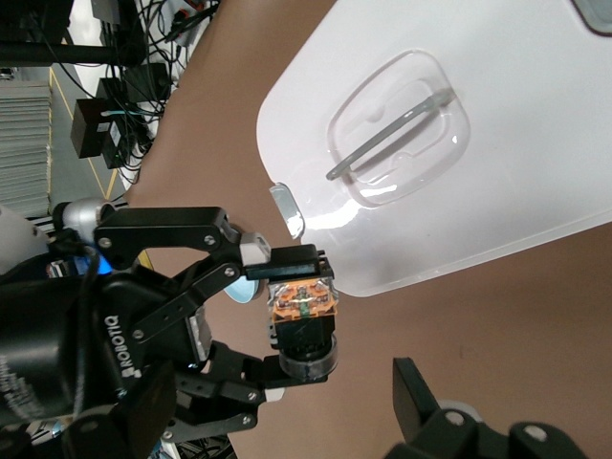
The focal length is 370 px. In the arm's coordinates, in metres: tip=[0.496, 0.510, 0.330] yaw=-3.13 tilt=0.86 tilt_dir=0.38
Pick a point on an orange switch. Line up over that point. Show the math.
Orange switch: at (303, 303)
Going straight down, the gripper lands at: (468, 245)
Gap right in the picture ≈ -0.026 m
Gap up in the picture ≈ 0.004 m
Picture right, in the arm's axes = (cos(yaw), sin(yaw)) = (cos(-3.13), sin(-3.13)) = (-1.000, -0.012)
Picture up, in the arm's axes = (-sin(yaw), cos(yaw)) = (0.012, -1.000)
Move = gap right × picture right + gap up × picture up = -0.026 × (-1.000, -0.012) + 0.004 × (0.012, -1.000) = (0.026, -0.004) m
Target = tip + move = (0.496, 0.510) + (0.026, -0.004) = (0.522, 0.506) m
Distance to move = √(0.026² + (-0.004)²) = 0.026 m
Lined up before moving (within 0.02 m)? 0.026 ≥ 0.02, so no
